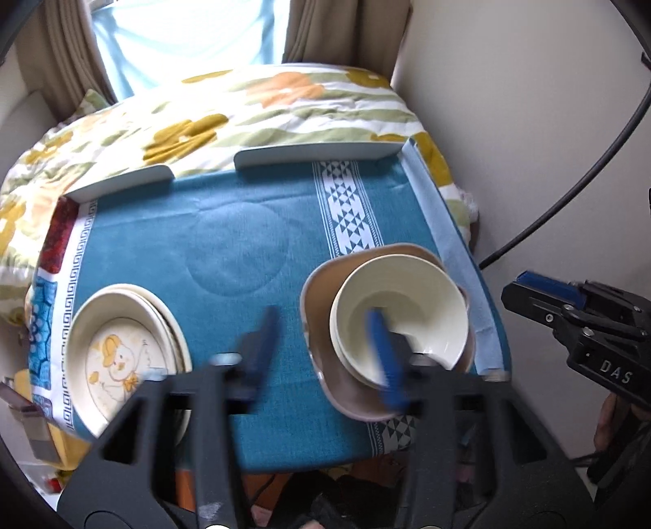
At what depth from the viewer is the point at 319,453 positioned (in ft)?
0.598

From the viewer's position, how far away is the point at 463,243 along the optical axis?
0.263 metres

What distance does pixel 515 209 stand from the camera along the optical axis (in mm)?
554

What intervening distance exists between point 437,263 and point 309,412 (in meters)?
0.192

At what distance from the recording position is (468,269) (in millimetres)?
259

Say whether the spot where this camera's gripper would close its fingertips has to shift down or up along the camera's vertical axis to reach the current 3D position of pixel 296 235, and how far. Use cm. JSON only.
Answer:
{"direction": "up", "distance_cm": 5.2}

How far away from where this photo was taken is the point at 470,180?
73.1 cm

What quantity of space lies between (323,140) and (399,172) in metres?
0.388

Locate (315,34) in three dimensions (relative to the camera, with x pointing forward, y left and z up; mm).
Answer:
(872, 51, 1039)

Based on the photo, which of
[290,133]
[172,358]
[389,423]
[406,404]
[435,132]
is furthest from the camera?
[435,132]

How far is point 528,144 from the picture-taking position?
1.498ft

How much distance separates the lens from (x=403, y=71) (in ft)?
3.177

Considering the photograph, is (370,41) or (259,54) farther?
(259,54)

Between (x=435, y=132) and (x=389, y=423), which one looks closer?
(x=389, y=423)

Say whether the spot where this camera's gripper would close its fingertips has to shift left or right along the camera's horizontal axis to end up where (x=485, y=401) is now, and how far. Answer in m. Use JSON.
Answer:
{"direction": "right", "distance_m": 0.052}

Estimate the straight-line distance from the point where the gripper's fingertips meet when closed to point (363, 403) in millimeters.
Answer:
109

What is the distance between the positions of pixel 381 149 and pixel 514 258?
0.539 m

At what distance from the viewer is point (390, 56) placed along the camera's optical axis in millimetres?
960

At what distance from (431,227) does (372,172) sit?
12.7cm

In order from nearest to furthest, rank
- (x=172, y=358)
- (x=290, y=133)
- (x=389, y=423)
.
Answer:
(x=172, y=358), (x=389, y=423), (x=290, y=133)

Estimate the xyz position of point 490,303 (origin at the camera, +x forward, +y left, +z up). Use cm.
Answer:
(23.5, -18.7, -6.1)

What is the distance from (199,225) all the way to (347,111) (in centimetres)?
69.4

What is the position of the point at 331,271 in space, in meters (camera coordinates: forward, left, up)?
(0.218, -0.005, -0.019)

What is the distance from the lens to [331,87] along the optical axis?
0.817m

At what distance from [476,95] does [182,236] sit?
0.892 m

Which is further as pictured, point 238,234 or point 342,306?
point 238,234

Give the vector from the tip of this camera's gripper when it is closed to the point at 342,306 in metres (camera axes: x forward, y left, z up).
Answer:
(0.067, -0.013, -0.011)
